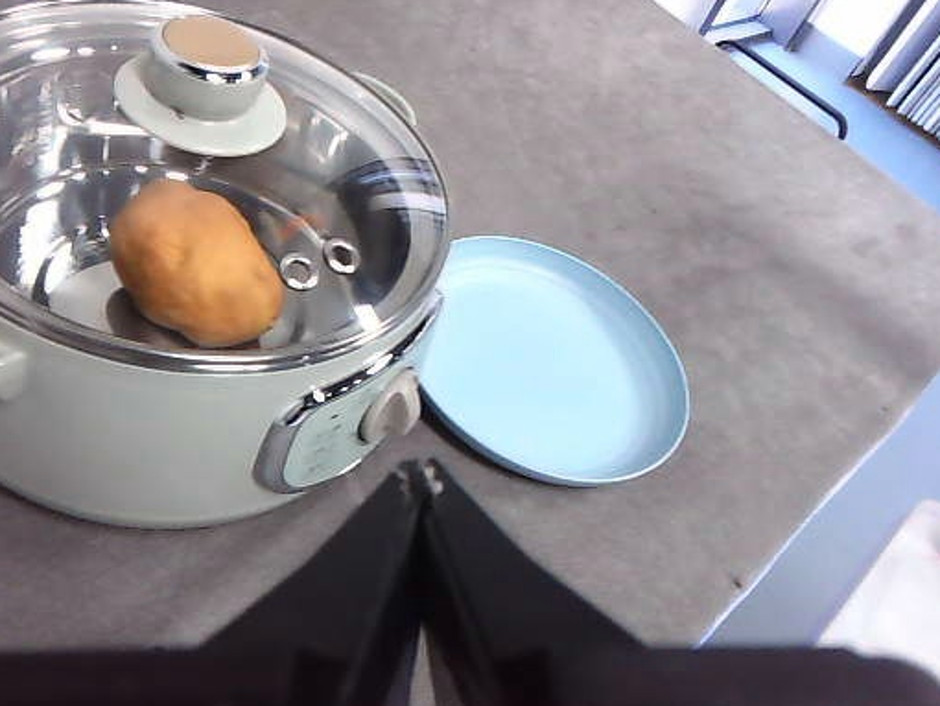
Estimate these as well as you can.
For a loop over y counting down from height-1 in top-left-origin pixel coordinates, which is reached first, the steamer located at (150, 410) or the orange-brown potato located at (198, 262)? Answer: the steamer
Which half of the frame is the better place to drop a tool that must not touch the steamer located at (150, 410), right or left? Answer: right
